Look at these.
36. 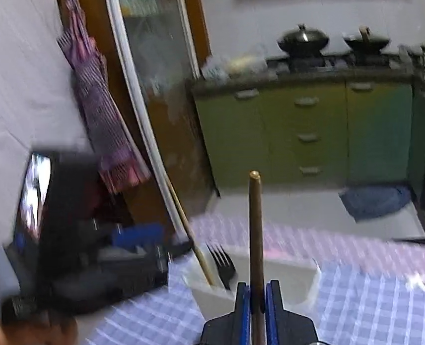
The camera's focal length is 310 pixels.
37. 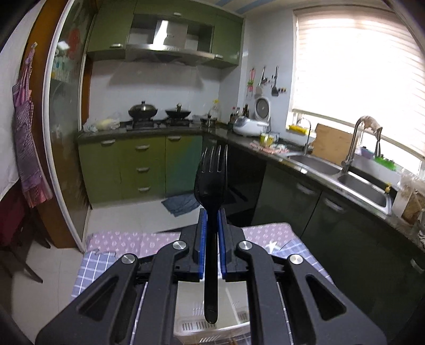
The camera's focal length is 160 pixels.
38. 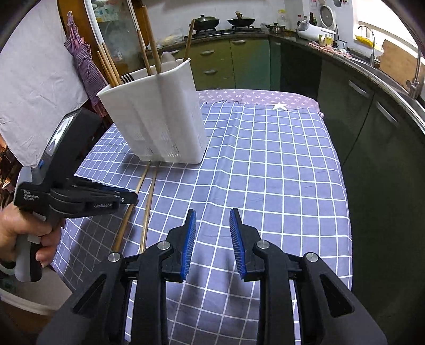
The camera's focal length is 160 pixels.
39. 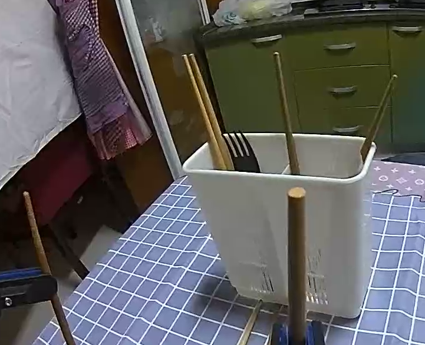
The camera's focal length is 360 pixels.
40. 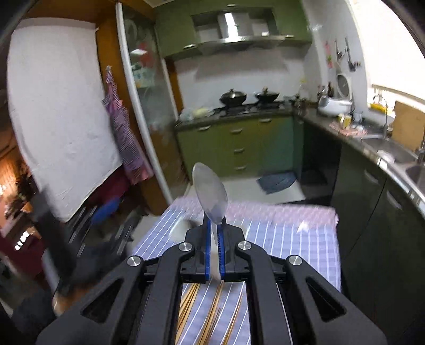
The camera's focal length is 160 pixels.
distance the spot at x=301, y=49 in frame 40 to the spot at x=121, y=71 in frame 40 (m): 2.2
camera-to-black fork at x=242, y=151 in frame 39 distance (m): 0.3
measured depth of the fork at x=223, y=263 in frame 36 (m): 0.4
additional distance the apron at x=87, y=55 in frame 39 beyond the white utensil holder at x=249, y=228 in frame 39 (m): 0.9
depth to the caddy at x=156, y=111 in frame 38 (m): 0.2
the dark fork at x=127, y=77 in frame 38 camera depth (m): 0.2
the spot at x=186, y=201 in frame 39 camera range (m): 0.6
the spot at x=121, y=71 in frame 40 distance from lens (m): 1.0
